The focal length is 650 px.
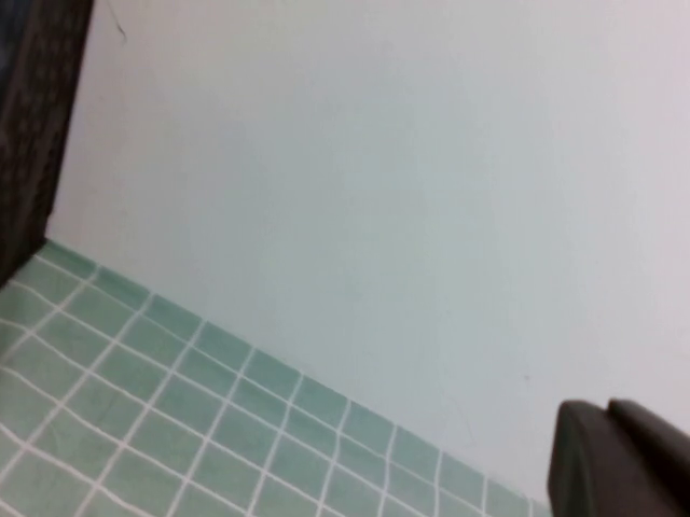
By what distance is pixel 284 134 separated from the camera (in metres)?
0.469

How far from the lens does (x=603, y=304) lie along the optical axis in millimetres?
490

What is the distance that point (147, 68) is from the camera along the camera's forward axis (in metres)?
0.465

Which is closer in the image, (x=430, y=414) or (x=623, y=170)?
(x=623, y=170)

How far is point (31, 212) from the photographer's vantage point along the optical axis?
0.496m

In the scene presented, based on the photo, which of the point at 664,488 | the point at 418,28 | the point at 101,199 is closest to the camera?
the point at 664,488

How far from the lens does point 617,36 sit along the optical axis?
1.296 ft

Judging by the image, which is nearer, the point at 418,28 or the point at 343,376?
the point at 418,28

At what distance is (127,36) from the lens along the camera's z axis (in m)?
0.456

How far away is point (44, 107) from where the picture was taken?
1.484 feet

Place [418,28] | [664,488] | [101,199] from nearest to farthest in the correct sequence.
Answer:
1. [664,488]
2. [418,28]
3. [101,199]

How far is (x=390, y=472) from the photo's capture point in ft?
1.803

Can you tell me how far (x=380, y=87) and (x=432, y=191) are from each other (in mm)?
83

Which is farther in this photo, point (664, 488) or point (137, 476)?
point (137, 476)

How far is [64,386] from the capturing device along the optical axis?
0.448m

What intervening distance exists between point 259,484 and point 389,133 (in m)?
0.268

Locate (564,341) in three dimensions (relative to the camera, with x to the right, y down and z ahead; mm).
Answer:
(179, 59, 514)

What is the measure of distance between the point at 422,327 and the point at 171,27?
29.4 cm

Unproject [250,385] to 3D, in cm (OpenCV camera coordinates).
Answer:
(-7.1, 9.8, 54.0)

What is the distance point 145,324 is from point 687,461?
0.486 meters

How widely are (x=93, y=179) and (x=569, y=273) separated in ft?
1.223

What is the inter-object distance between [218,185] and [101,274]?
134 mm

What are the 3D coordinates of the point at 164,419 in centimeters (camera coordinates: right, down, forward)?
(-12.4, 11.0, 47.0)
